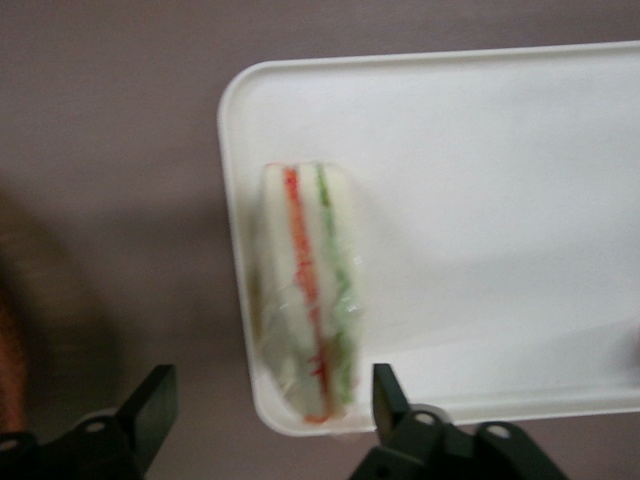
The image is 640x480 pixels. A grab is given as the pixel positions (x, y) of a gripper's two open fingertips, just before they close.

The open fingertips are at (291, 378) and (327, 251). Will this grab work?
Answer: No

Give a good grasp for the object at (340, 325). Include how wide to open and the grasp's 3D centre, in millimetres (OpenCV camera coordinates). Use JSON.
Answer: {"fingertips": [[233, 301], [382, 296]], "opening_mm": 86, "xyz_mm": [-8, 31, 224]}

